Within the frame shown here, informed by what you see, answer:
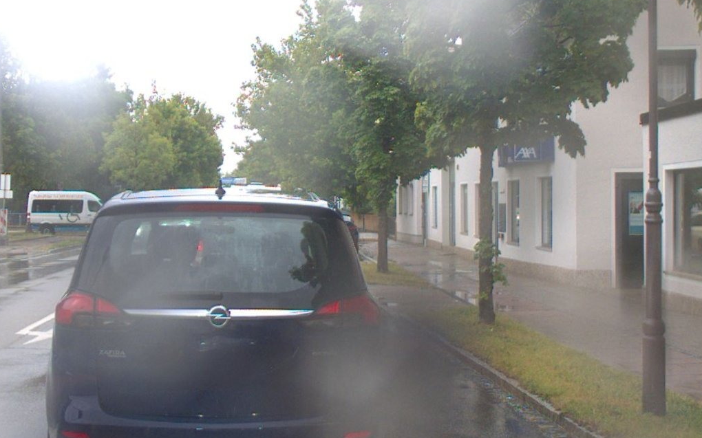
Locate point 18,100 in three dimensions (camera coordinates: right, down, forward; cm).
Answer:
(-1614, -547, 5295)

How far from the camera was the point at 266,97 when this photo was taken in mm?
56547

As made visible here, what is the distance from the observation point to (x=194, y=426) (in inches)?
204

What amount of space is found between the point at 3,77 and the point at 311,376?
51.9m

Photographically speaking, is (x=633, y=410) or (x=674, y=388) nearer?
(x=633, y=410)

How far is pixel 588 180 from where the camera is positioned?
2342cm

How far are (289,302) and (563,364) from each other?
6.40m

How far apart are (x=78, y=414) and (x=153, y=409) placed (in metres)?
0.36

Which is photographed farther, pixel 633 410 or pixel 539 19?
pixel 539 19

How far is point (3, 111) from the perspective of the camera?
5275 centimetres

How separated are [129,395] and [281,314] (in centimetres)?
81

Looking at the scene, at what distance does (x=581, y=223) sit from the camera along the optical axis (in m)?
23.4

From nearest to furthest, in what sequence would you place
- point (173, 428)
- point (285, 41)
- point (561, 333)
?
point (173, 428)
point (561, 333)
point (285, 41)

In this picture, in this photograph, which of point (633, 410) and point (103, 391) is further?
point (633, 410)

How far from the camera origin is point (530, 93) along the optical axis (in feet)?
46.4

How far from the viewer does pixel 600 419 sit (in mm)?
7861

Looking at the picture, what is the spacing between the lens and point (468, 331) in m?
13.6

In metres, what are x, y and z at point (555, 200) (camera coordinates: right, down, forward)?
(4.56, -0.40, 25.25)

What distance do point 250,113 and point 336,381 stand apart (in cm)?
4678

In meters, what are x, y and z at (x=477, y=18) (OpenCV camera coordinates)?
(1.48, -2.24, 13.06)

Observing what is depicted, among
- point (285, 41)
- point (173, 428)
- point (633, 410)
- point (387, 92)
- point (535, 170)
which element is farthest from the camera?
point (285, 41)

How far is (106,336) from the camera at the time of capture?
206 inches

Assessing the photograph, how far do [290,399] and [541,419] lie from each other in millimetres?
3868
